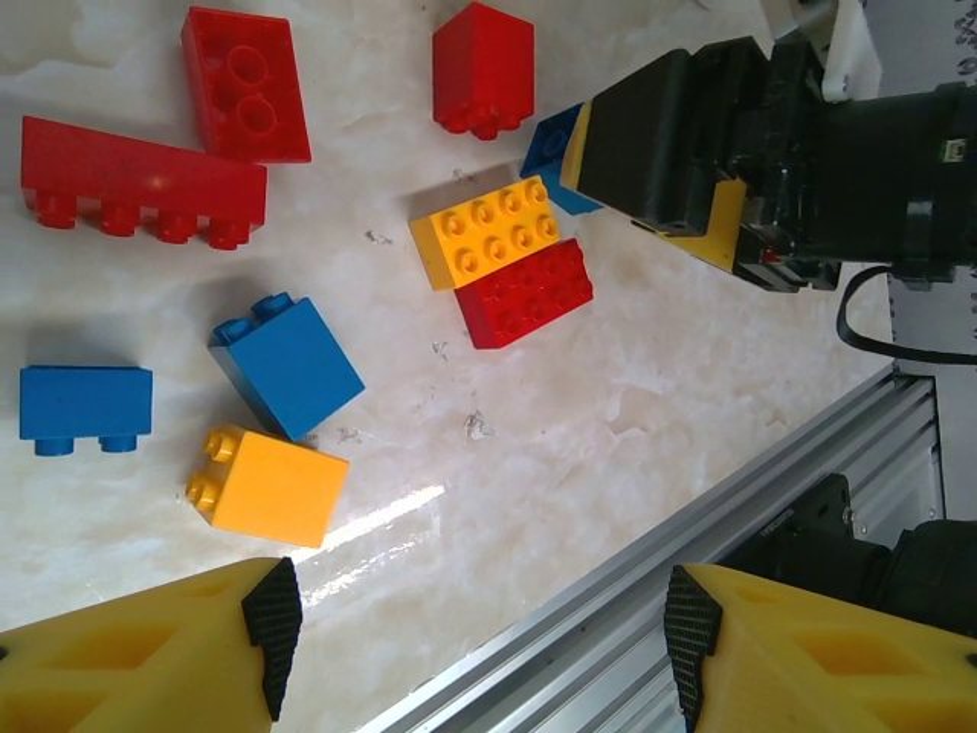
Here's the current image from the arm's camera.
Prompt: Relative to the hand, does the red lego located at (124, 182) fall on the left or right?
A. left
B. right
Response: A

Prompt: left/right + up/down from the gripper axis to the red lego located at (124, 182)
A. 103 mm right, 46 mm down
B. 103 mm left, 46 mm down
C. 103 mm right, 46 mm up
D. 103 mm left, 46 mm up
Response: D

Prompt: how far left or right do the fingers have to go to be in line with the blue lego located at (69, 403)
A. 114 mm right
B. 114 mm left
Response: B

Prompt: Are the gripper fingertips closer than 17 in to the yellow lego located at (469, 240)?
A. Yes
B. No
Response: A

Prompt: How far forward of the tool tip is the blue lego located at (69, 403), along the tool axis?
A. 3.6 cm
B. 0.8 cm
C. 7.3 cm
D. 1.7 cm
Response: C

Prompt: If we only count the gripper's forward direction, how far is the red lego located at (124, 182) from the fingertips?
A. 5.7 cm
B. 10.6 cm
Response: B

